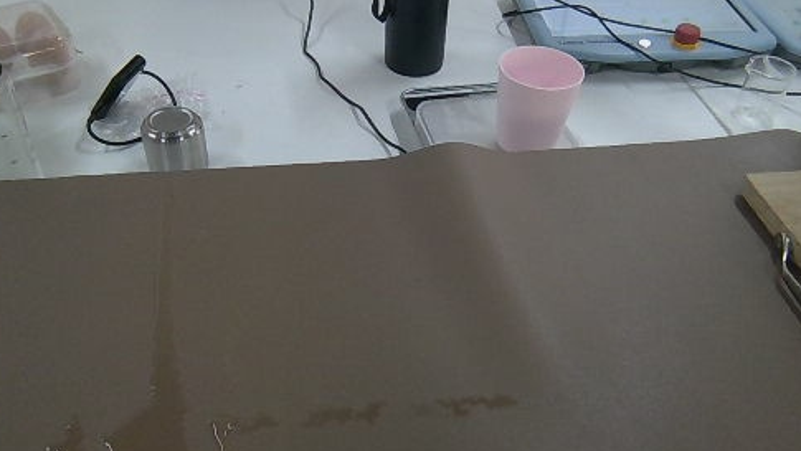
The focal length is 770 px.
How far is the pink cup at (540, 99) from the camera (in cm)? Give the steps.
Actual span ≈ 6.7 cm
Edge pixels: (497, 99), (575, 99)
Apparent span = 575 − 497 = 78 px
Depth = focal length × actual span / apparent span = 770 × 6.7 / 78 = 66.1 cm
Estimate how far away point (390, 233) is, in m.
0.536
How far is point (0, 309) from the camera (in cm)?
46.9
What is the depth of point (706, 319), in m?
0.490
